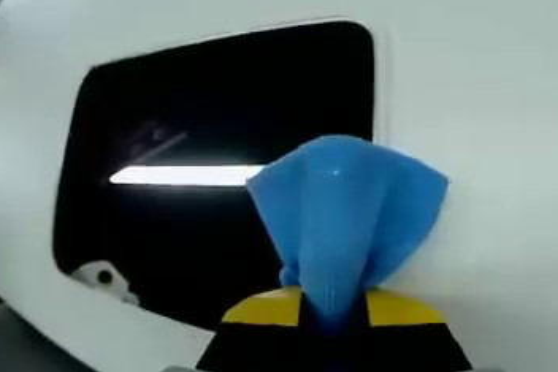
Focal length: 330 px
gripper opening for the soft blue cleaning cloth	5 cm.
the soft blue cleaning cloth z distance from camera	10 cm.
